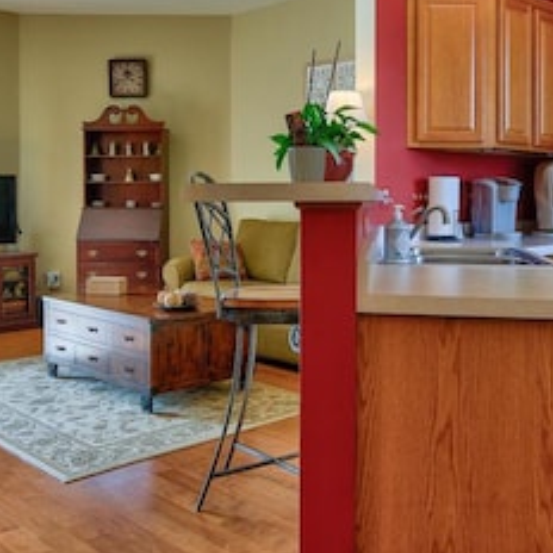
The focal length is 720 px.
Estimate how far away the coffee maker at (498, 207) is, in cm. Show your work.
Edge pixels: (496, 177), (496, 237)
True span ~ 31.8 cm
Span in pixels = 237 - 177 = 60 px
Depth = focal length * true span / span in pixels = 720 * 31.8 / 60 = 381.6 cm
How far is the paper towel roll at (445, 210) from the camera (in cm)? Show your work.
Edge pixels: (443, 175), (442, 238)
True span ~ 30.8 cm
Span in pixels = sqrt((443 - 442)**2 + (238 - 175)**2) = 63 px
Depth = focal length * true span / span in pixels = 720 * 30.8 / 63 = 352.0 cm
